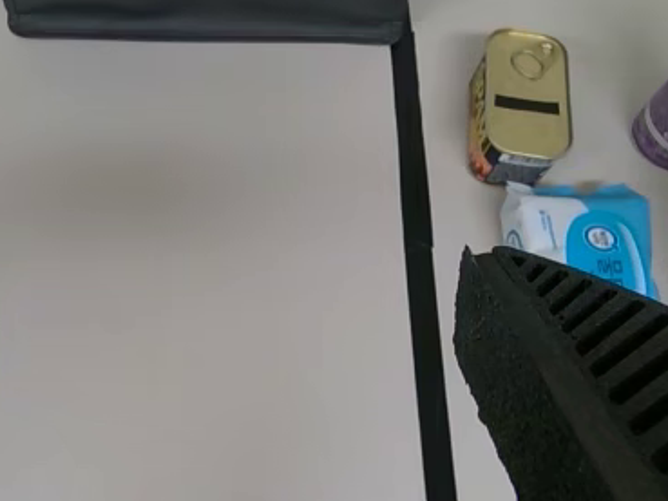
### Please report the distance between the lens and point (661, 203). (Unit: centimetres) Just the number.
51.9

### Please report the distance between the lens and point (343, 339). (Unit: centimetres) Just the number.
45.3

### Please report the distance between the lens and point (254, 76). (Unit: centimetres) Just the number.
52.2

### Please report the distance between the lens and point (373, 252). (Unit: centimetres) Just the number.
47.9

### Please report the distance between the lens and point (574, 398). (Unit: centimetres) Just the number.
8.2

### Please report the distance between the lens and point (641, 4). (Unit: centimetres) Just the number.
59.3

